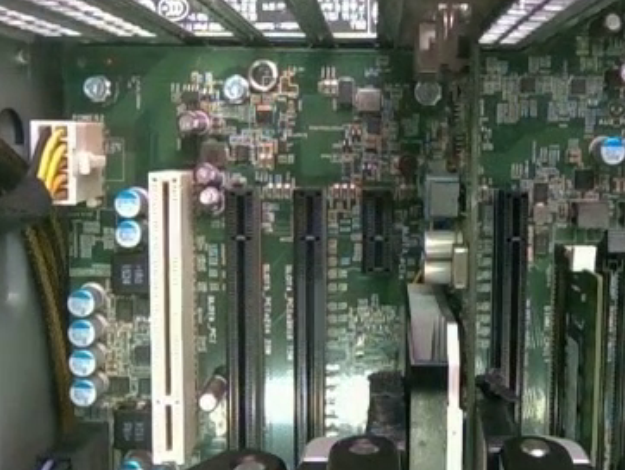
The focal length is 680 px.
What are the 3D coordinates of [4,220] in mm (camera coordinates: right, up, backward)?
(-69, 4, -164)

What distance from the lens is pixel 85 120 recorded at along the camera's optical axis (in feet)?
0.704

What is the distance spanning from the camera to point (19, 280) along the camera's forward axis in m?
0.208

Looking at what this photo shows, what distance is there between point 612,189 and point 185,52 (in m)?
0.138

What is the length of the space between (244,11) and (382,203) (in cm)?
7.2

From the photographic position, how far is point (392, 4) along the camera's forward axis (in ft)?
0.472

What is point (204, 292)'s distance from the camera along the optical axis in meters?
0.216

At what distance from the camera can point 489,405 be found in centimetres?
13.8

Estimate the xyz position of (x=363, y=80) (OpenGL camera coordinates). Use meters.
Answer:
(0.016, 0.047, -0.205)

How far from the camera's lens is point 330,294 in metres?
0.214

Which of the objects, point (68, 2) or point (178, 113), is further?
point (178, 113)

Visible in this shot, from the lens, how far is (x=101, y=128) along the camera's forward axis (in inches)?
8.32

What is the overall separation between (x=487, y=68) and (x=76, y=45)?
0.409ft

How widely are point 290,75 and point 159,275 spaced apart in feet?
0.233

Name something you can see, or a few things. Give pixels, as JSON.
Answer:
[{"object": "gpu", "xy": [435, 453]}]

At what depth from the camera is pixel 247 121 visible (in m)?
0.210

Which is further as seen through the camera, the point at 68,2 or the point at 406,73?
the point at 406,73

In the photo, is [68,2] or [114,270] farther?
[114,270]
